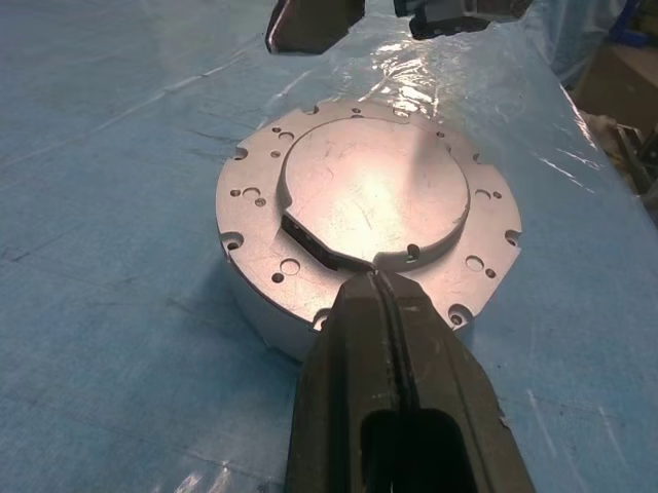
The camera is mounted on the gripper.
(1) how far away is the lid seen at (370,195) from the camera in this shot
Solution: About 12 cm.
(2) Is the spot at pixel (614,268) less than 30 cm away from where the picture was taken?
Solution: Yes.
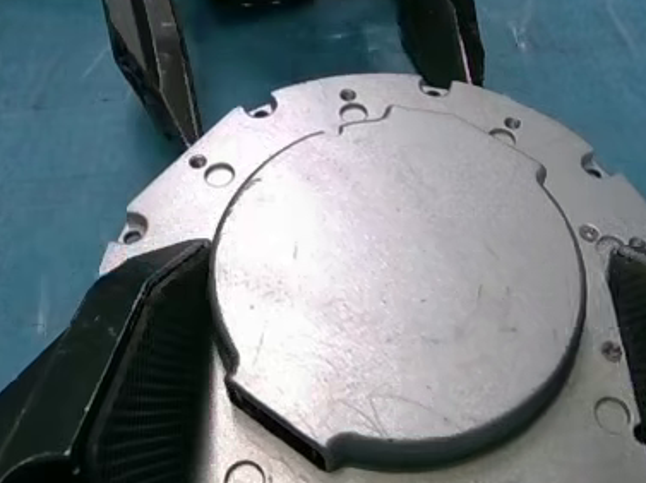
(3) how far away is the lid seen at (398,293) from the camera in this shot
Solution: About 10 cm.
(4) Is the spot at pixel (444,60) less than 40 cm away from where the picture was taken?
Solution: Yes.
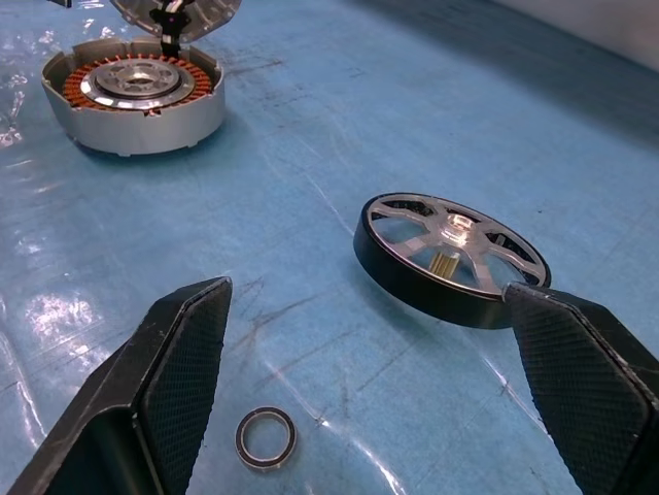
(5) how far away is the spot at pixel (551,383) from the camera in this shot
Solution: About 8 cm.
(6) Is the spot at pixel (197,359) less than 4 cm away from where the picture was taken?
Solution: No.
